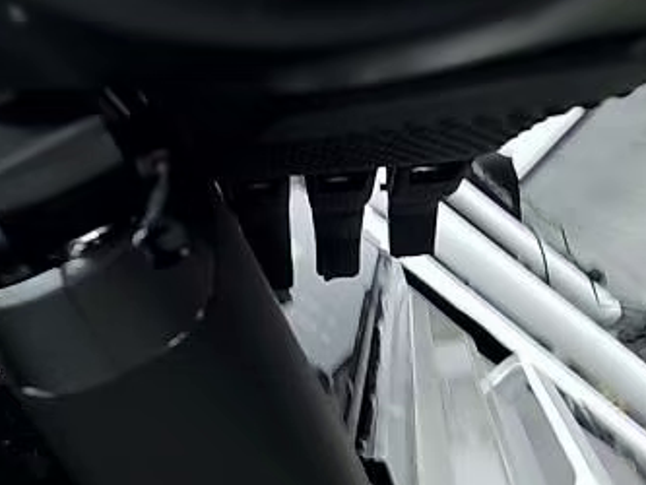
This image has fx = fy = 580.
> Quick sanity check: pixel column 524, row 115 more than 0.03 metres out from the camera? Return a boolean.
true
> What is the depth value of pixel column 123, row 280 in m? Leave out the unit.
0.060
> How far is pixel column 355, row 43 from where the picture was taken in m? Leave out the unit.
0.055
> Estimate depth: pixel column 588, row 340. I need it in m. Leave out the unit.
0.792
